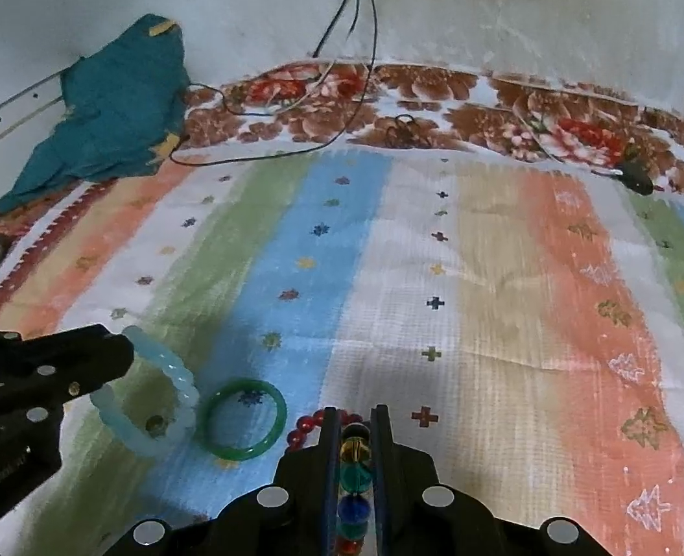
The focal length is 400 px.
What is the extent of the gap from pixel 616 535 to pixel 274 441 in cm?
26.7

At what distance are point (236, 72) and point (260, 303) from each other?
80.6 centimetres

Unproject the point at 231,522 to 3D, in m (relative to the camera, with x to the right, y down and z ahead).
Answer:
(-0.021, 0.044, 0.062)

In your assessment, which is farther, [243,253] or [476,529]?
[243,253]

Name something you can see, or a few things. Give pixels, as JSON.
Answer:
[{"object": "multicolour bead bracelet", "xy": [353, 486]}, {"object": "green bangle", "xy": [246, 418]}]

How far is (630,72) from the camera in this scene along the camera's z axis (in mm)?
655

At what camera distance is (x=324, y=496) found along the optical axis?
72 mm

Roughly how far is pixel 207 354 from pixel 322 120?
0.555m

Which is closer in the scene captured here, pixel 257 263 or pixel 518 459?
pixel 518 459

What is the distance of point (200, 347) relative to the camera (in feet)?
1.167

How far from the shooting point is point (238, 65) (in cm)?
91.3

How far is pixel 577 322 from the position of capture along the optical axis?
13.11 inches

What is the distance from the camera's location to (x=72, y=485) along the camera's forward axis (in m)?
0.240

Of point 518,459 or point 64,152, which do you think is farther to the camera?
point 64,152

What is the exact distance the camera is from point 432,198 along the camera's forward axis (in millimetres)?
518

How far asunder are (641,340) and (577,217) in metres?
0.218

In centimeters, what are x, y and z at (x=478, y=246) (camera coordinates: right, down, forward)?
(15.4, -3.8, 43.5)

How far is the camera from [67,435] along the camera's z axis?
278 millimetres
